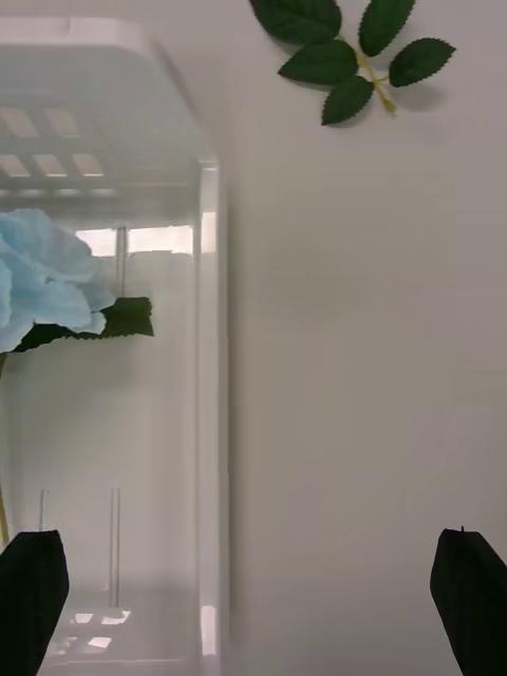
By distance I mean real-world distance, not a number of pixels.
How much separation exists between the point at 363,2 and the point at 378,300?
0.241 meters

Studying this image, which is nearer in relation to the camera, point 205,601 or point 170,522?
point 205,601

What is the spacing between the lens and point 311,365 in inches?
11.54

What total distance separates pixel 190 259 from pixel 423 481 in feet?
0.732

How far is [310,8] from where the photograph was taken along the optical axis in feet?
1.021

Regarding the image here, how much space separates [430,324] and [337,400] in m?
0.087

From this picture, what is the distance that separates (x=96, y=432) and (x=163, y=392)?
52 millimetres

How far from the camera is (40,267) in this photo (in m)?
0.207

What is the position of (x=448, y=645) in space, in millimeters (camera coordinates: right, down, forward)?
(131, 205, 272)

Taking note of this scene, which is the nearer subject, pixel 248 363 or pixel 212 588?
pixel 212 588

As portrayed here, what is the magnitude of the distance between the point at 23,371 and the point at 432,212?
31.3cm

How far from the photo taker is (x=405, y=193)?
1.011 ft

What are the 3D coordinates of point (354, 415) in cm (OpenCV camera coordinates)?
(7.2, 5.4, 28.9)

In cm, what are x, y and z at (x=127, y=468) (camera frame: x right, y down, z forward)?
(-8.2, 8.7, 27.4)

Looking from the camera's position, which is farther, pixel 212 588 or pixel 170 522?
pixel 170 522

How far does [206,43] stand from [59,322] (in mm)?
256

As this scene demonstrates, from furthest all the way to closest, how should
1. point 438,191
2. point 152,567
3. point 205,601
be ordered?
point 438,191, point 152,567, point 205,601

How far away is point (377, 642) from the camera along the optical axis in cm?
27.2

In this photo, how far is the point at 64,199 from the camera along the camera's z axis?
0.294m

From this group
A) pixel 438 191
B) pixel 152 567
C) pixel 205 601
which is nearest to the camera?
pixel 205 601

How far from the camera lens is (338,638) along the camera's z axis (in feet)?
0.895

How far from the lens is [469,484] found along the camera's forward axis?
28.4 cm

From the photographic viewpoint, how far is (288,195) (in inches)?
12.11
